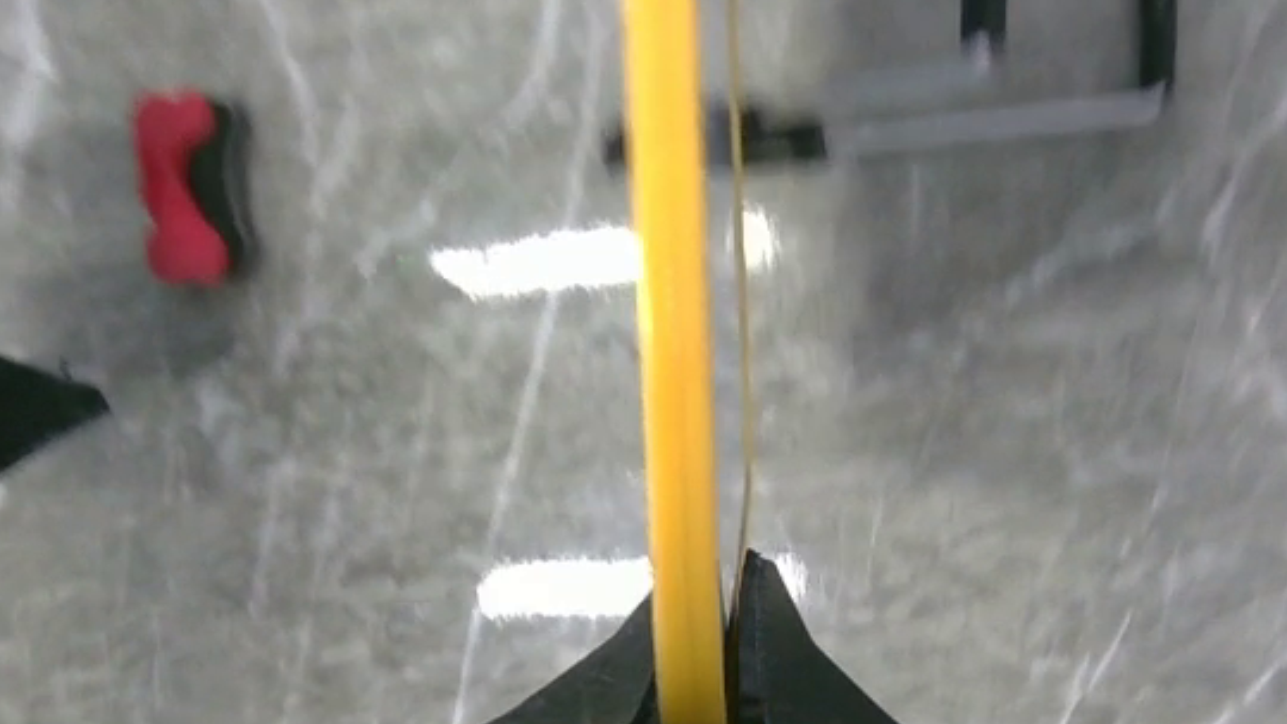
1. wondering how long the red-and-black eraser at (191, 134) is
[cm]
7.3 centimeters
2. What's the distance from my viewpoint to the red-and-black eraser at (191, 134) in cm?
35.3 centimeters
